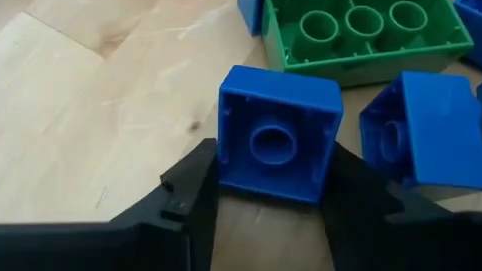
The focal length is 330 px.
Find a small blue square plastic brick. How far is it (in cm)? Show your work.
Position in the image: (281, 107)
Edge pixels: (266, 193), (286, 73)
Span in the image = sqrt((286 - 266)**2 + (193 - 73)**2) = 122 px
Actual span ~ 3.6 cm
Distance from the camera = focal length * actual span / span in the image = 330 * 3.6 / 122 = 9.7 cm
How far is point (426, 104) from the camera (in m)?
0.089
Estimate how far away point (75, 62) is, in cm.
12.8
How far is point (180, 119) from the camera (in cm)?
11.9
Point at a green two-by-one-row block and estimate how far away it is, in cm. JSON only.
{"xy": [350, 32], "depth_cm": 10.9}
